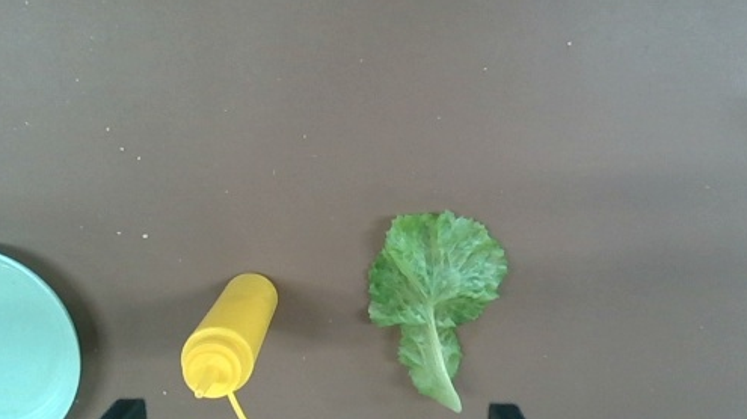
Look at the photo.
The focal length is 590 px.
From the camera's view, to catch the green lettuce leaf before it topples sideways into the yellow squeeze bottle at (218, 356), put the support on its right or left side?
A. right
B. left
B
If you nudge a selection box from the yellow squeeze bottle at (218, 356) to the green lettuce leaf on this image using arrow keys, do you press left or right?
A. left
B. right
B
